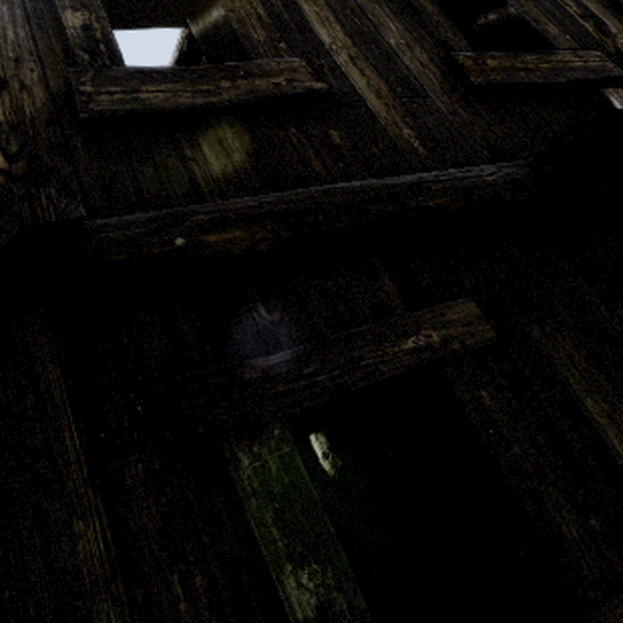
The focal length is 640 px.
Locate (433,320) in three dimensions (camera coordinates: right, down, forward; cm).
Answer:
(47, 2, 267)

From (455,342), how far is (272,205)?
2.97 ft

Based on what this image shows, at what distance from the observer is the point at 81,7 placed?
3044mm

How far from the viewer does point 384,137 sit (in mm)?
3357

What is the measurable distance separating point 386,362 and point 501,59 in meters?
2.55

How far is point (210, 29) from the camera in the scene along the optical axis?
144 inches

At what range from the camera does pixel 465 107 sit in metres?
3.77

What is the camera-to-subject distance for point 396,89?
3.64 meters

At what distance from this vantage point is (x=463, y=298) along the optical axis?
2.79 metres

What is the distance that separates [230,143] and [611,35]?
11.3ft

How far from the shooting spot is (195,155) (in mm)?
2825

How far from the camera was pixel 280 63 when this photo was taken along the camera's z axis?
10.9ft

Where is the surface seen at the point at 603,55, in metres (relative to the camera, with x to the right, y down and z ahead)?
(2.01, -1.80, 4.54)

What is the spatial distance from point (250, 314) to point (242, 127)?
3.53 ft

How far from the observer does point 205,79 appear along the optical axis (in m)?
3.03

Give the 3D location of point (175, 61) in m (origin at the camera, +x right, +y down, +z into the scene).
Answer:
(-1.15, -2.11, 5.12)

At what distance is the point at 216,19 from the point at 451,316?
7.27 feet
